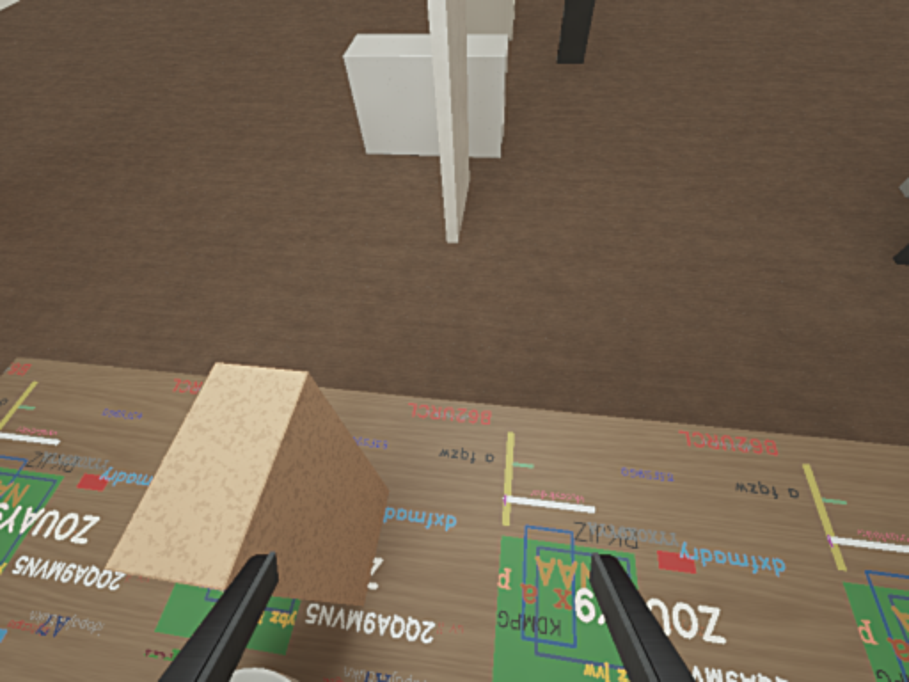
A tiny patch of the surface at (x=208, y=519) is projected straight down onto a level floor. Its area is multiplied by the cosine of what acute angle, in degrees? 0°
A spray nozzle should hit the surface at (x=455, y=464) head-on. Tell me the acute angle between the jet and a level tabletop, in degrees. 90°
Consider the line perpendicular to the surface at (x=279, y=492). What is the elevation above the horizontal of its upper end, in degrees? 0°
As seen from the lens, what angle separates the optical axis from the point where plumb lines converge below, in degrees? 34°
